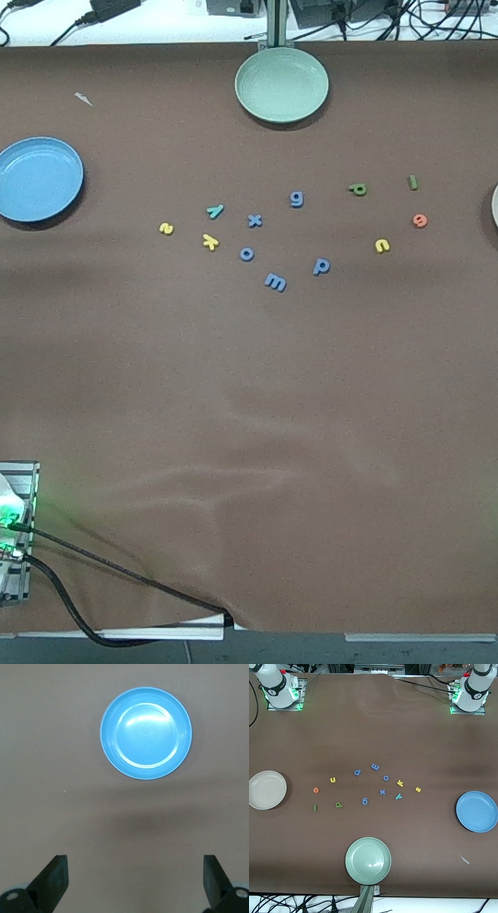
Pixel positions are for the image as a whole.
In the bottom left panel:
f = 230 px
1. Is the blue plate at (114, 743)'s width under 10 centimeters?
No.
2. How far is the blue plate at (114, 743) from me, looking through this camera? No need to be exact.
The blue plate at (114, 743) has a depth from the camera of 51 centimeters.
